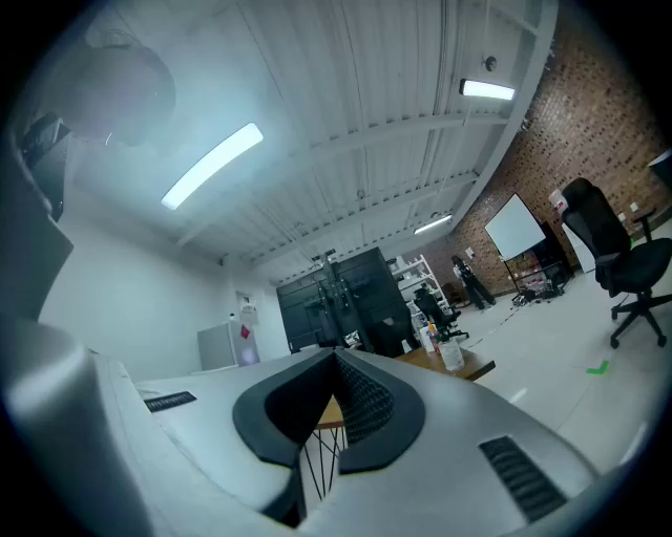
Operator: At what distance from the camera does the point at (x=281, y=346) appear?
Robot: 302.7 cm
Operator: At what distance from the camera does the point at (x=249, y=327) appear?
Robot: 195.6 cm
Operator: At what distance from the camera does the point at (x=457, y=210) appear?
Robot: 394.2 cm
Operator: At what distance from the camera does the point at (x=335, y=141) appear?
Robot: 161.3 cm
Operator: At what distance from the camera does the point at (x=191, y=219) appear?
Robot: 178.2 cm
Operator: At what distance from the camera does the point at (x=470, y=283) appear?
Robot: 364.9 cm
